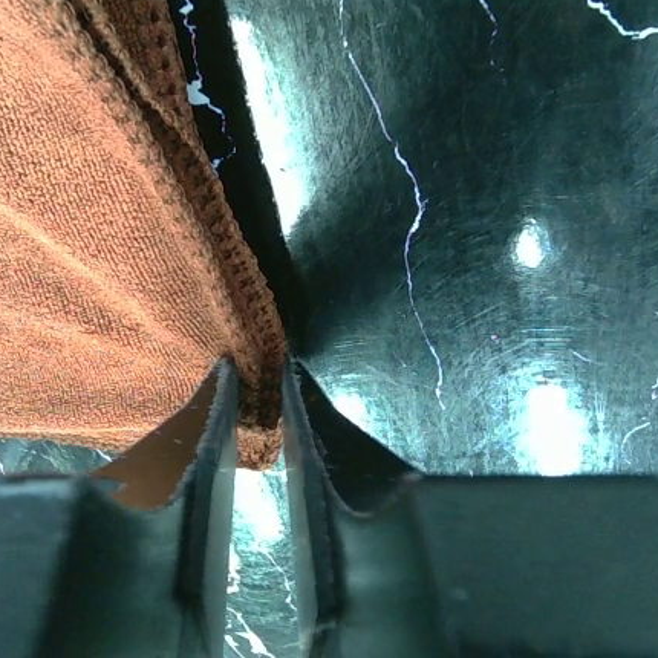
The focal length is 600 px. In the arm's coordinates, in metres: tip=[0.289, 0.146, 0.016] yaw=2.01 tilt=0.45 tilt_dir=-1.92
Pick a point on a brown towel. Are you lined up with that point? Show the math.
Brown towel: at (9, 256)
Spot straight below the gripper: (259, 375)
Offset right in the picture ≈ -0.066 m
Offset up in the picture ≈ 0.023 m
Picture right, in the arm's axes = (cos(yaw), sin(yaw)) = (cos(2.01), sin(2.01)) = (-0.425, 0.905)
Picture up, in the arm's axes = (-sin(yaw), cos(yaw)) = (-0.905, -0.425)
Move = offset right · picture right + offset up · picture up = -0.066 · (-0.425, 0.905) + 0.023 · (-0.905, -0.425) = (0.007, -0.070) m
New position = tip + move = (0.289, 0.146) + (0.007, -0.070) = (0.296, 0.076) m
Length of the move = √(0.007² + (-0.070)²) = 0.070 m
Lined up (within 0.02 m)? 0.070 ≥ 0.02, so no
